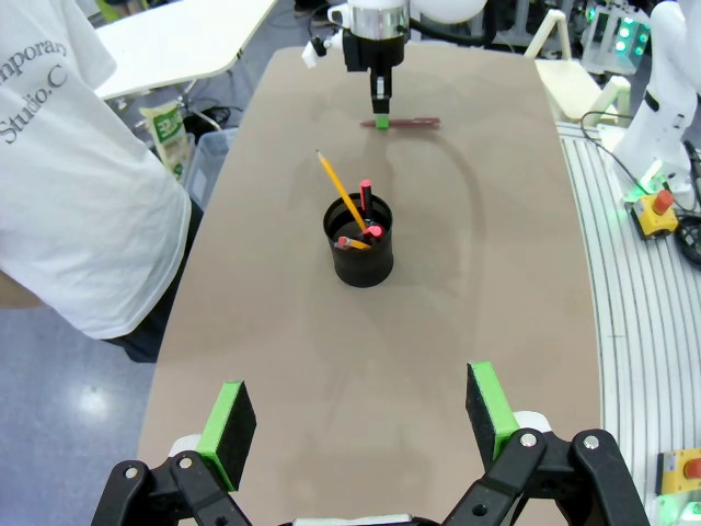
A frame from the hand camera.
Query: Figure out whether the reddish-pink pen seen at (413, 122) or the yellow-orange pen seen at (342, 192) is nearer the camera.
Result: the yellow-orange pen
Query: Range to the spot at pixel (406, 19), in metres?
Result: 0.491 m
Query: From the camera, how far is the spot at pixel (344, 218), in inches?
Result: 19.6 in
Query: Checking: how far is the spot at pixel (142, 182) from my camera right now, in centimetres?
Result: 60.2 cm
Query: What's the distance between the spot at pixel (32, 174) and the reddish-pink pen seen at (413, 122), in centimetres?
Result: 61.5 cm
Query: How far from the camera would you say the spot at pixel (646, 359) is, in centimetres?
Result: 55.9 cm
